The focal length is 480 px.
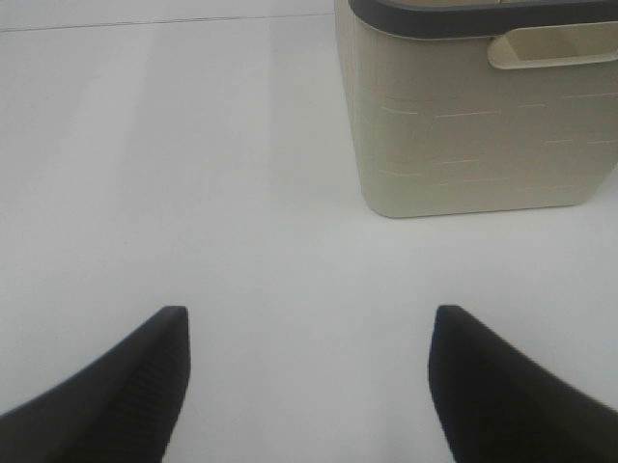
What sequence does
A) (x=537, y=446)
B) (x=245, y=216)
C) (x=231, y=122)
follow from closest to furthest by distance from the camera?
(x=537, y=446) < (x=245, y=216) < (x=231, y=122)

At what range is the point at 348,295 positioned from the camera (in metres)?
0.407

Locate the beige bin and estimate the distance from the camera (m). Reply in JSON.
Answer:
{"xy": [463, 135], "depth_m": 0.366}

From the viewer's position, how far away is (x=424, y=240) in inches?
17.44

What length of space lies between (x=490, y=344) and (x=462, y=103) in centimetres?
27.2

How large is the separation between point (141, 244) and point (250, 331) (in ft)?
0.460

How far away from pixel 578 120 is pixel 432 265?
0.526ft

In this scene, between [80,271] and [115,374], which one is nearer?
[115,374]

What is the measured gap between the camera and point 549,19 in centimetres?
28.8

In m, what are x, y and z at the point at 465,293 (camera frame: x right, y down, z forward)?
(0.131, 0.066, 0.405)

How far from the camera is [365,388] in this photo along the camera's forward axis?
35.5cm

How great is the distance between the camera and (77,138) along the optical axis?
547mm

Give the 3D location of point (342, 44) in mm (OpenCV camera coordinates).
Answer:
(35, -178, 506)

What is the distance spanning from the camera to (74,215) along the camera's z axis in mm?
473

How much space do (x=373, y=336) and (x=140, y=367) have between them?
12.29 inches

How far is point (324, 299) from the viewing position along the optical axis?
406 mm

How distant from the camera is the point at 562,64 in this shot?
0.315 metres

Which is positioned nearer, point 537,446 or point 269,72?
point 537,446
